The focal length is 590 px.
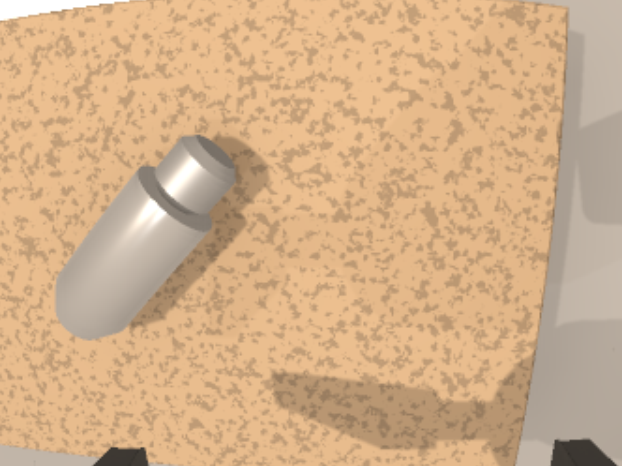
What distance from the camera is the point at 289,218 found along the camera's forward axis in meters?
0.141

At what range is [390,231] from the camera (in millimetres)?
139

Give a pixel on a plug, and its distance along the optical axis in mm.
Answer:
(143, 238), 123 mm

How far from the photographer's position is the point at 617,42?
14.9 cm

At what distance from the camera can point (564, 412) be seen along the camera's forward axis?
6.95 inches

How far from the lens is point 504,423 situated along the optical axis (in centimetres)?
14.8

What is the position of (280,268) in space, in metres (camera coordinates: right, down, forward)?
(-0.008, 0.009, 0.144)

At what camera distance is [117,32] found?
13.4cm

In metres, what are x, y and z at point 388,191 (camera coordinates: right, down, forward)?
(0.018, -0.010, 0.137)

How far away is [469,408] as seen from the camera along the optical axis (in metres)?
0.148

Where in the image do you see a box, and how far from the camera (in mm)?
[304, 264], 143 mm

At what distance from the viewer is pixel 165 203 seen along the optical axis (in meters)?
0.124
